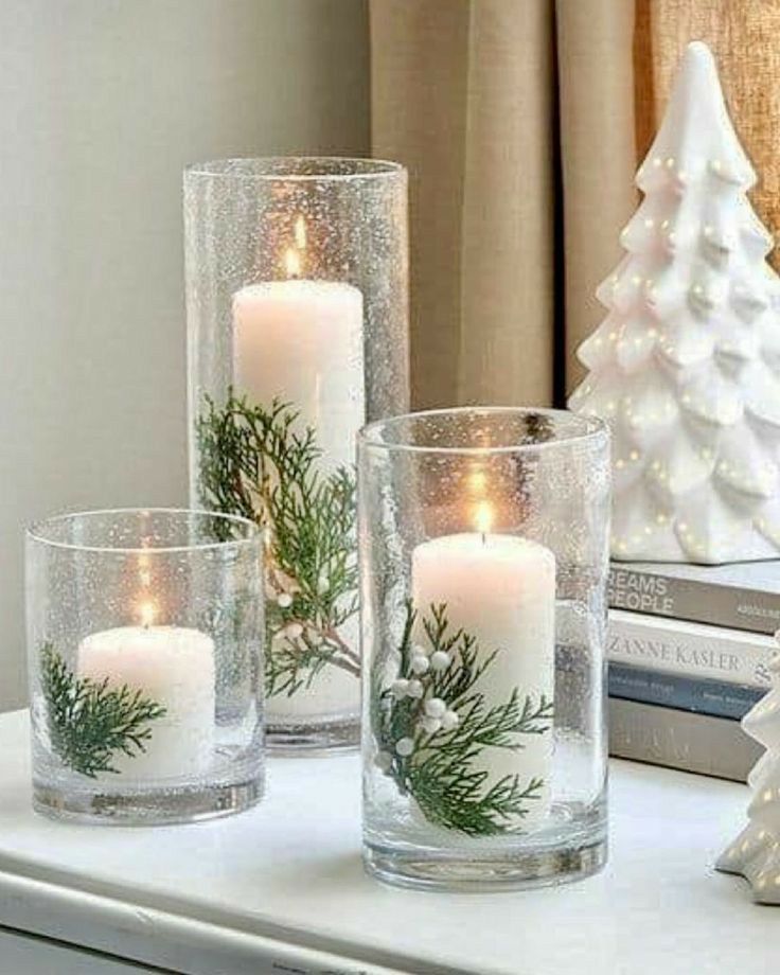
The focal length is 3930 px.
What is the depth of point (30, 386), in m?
2.48
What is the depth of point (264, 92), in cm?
261.6
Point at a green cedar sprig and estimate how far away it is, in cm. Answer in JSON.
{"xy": [291, 528], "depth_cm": 212.1}
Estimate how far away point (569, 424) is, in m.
1.97
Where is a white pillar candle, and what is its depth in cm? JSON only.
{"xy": [325, 400], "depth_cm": 212.0}
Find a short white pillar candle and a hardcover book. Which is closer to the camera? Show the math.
Short white pillar candle: pixel (506, 627), depth: about 190.5 cm
Hardcover book: pixel (680, 740), depth: about 212.1 cm
Depths: 190.5 < 212.1
Answer: short white pillar candle
